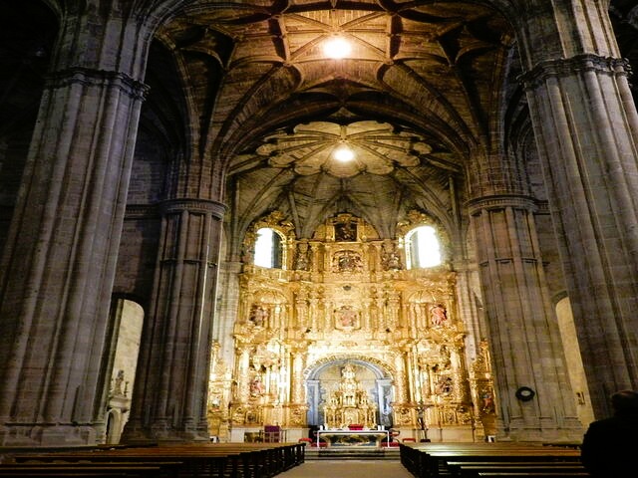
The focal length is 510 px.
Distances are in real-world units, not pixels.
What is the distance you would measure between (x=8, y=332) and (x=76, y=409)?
1815 millimetres

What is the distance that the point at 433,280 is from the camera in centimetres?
2750

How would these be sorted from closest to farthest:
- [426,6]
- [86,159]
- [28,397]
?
[28,397] → [86,159] → [426,6]

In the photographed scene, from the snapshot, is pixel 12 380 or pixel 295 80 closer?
pixel 12 380

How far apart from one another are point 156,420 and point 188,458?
9.56 meters

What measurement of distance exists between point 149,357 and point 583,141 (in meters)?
13.7

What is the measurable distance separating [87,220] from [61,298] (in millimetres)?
1541

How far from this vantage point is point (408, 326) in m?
27.0

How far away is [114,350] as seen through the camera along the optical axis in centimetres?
1853

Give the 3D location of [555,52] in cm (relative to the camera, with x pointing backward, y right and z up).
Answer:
(-1074, 498, 393)

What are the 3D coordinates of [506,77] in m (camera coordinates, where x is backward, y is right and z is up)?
(-17.77, 6.54, 5.64)

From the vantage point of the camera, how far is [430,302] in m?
27.5

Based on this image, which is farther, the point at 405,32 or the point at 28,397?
the point at 405,32

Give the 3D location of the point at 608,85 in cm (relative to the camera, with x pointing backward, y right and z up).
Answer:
(-1012, 574, 305)

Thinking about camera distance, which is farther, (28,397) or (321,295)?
(321,295)

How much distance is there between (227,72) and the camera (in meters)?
18.5

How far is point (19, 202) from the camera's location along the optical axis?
976 centimetres

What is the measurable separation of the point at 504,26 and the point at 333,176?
48.0 ft

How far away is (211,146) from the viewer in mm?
19609

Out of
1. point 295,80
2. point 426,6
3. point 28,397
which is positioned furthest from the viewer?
point 295,80

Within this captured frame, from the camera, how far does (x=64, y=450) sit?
8.06 m

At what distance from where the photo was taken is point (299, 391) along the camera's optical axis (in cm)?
2627

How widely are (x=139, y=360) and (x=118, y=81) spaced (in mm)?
9334
